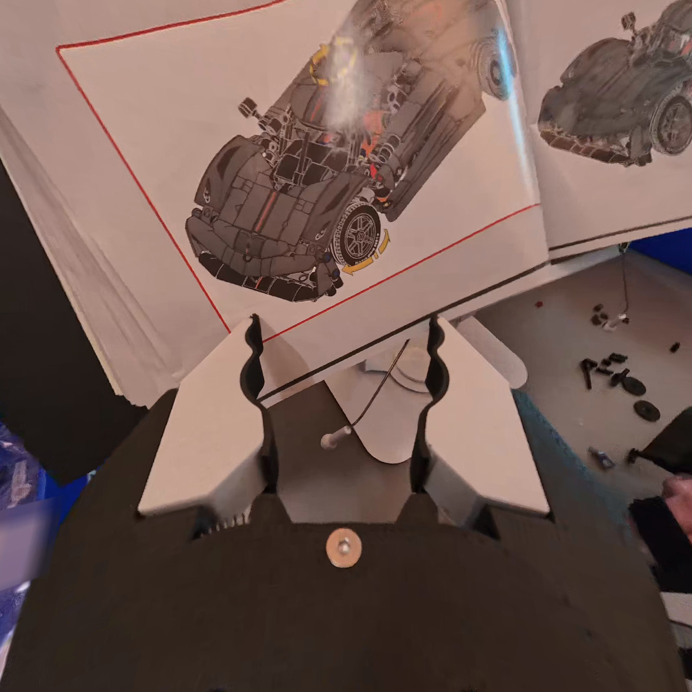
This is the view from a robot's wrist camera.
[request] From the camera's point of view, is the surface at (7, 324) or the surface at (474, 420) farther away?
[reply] Looks like the surface at (7, 324).
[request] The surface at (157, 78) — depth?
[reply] The depth is 4.5 inches.
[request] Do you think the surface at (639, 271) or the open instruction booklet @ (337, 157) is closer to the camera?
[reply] The open instruction booklet @ (337, 157) is closest.
